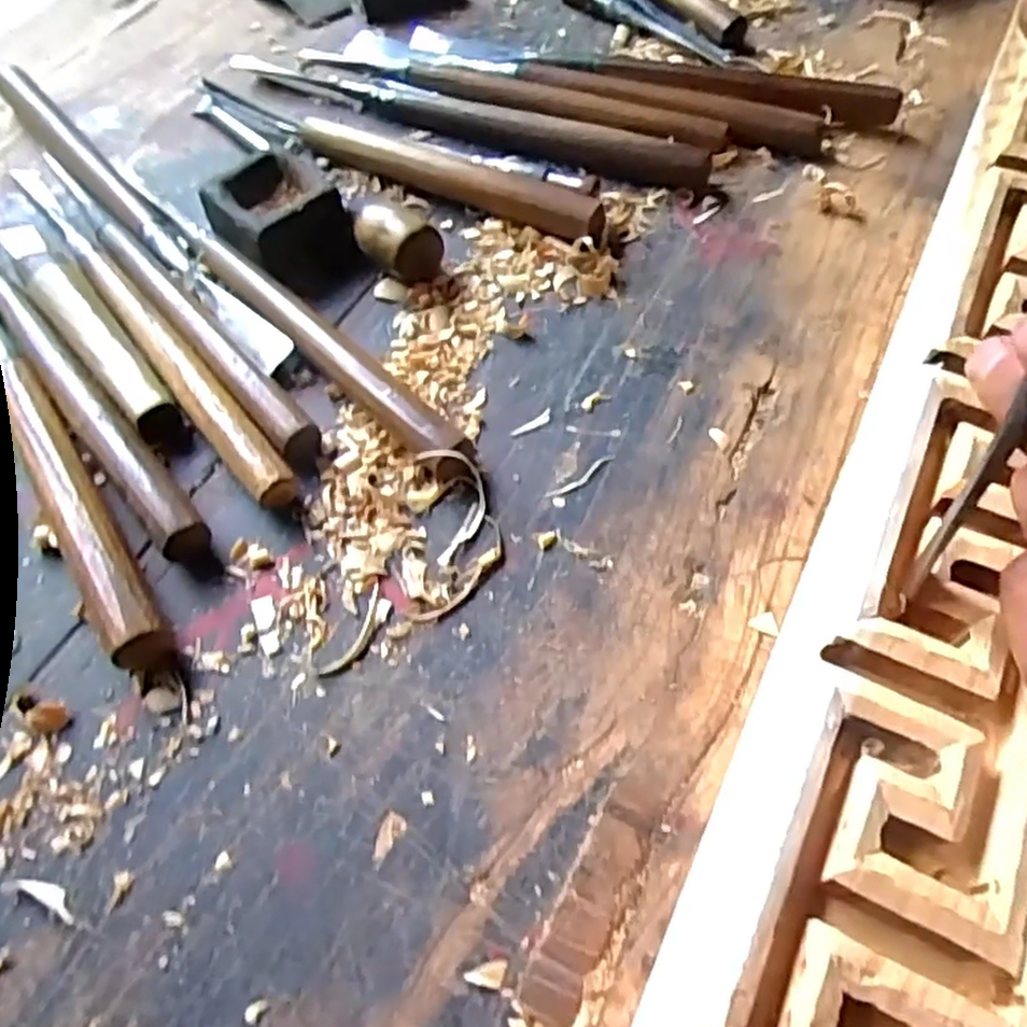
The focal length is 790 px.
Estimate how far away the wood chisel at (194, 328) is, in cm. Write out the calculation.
Edges: (46, 155), (313, 469)
True size ≈ 17.6 cm
Apparent size = √((313 − 46)² + (469 − 155)²) = 412 px
Distance from the camera = focal length × true size / apparent size = 790 × 17.6 / 412 = 33.7 cm
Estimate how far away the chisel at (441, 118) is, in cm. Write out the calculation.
Edges: (238, 70), (711, 176)
True size ≈ 24.2 cm
Apparent size = √((711 − 238)² + (176 − 70)²) = 485 px
Distance from the camera = focal length × true size / apparent size = 790 × 24.2 / 485 = 39.4 cm
